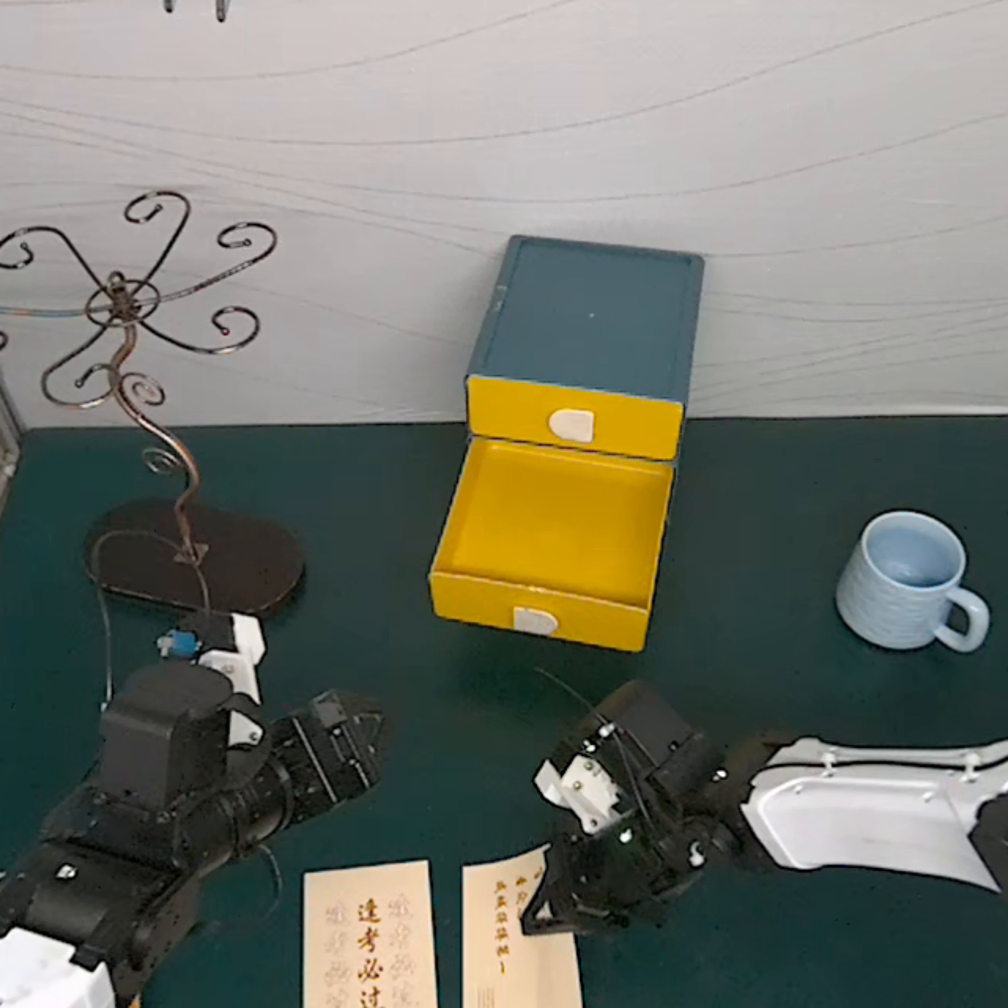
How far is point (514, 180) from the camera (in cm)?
105.2
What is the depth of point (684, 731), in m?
0.759
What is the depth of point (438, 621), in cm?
100.6
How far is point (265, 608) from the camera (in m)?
1.064
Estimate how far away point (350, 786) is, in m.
0.708
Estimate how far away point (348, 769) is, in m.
0.712
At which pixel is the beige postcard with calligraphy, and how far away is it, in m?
(369, 967), 0.872 m
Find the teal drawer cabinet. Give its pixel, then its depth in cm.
(575, 314), 102.7 cm
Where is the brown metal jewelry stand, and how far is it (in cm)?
(196, 556), 111.2 cm
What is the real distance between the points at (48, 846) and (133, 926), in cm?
8.0
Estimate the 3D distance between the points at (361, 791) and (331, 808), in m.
0.021
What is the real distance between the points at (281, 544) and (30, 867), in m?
0.570
